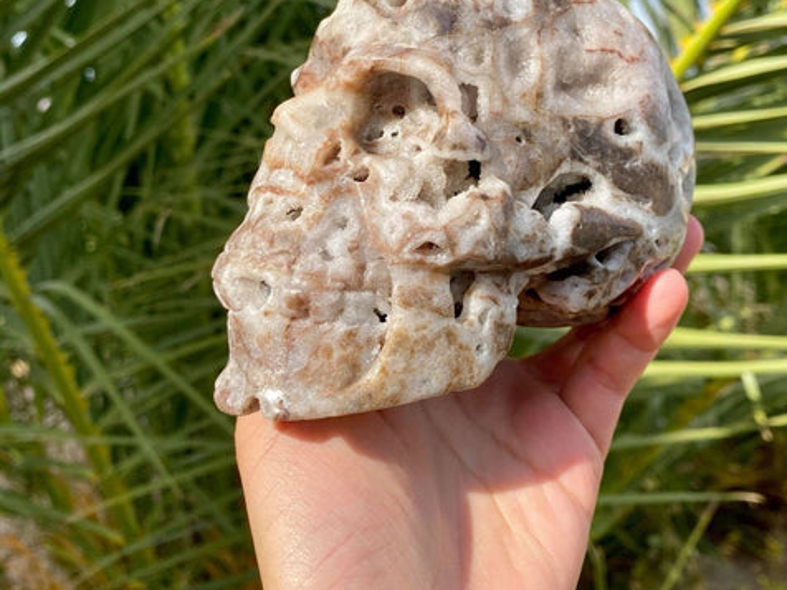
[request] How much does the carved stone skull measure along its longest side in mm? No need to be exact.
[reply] 125
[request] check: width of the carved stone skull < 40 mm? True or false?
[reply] False
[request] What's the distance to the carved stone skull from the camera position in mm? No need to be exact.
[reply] 370
